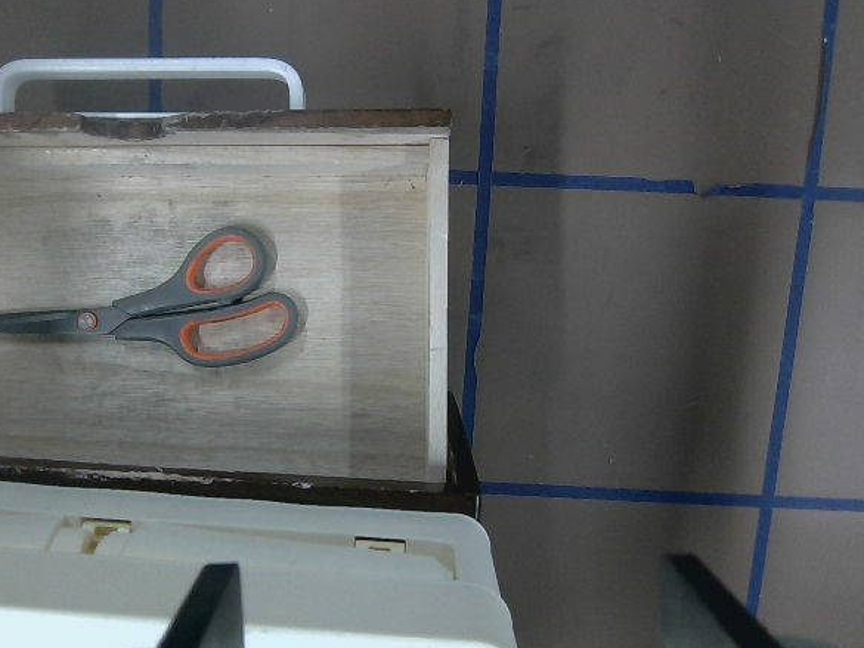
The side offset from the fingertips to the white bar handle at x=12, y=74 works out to 25.2 cm left.
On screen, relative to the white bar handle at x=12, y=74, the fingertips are lower.
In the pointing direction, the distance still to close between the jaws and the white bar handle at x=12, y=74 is 28.4 cm.
